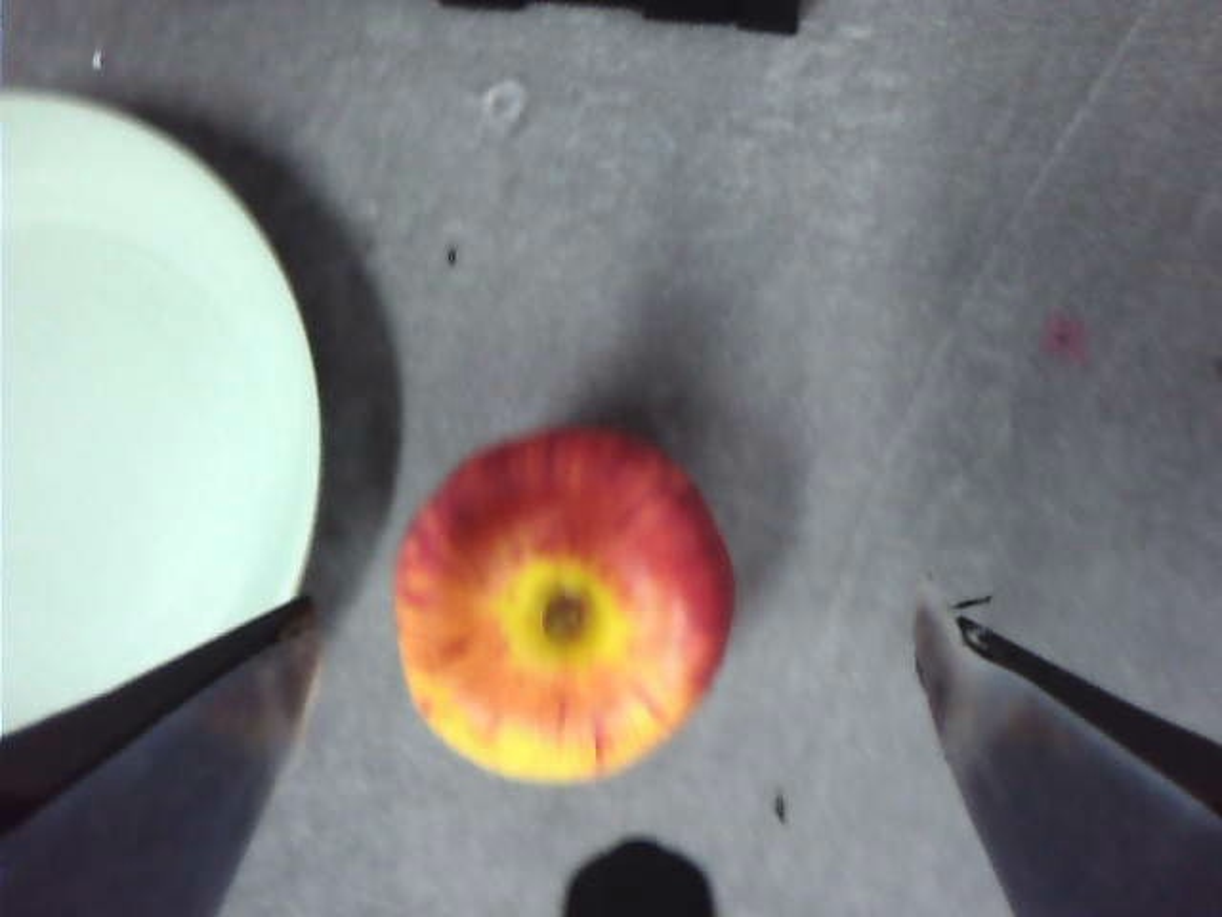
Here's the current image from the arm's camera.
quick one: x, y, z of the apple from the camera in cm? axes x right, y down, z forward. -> (-1.1, 2.3, 16.4)
